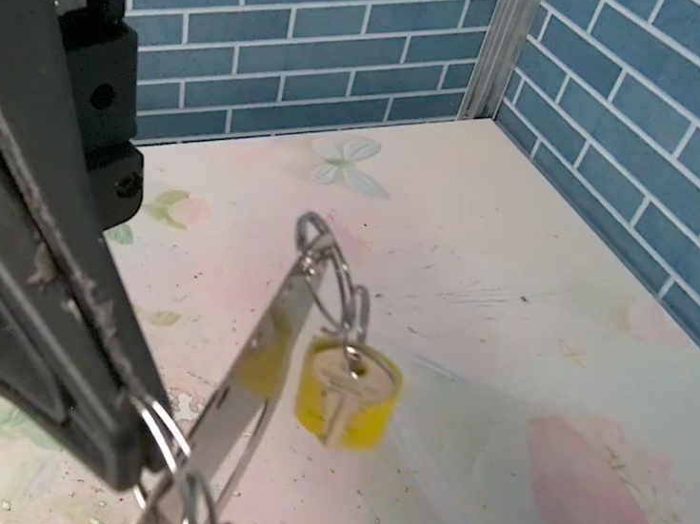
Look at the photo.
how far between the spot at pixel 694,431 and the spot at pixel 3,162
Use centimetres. Roughly 61.8 centimetres.
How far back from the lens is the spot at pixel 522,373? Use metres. It's roughly 0.602 metres from the lens.
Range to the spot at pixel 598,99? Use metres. The depth is 0.770 metres.
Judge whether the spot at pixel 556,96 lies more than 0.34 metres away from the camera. yes
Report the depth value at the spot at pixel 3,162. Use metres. Depth: 0.082 metres.
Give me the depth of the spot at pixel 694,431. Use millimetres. About 605 millimetres from the camera.
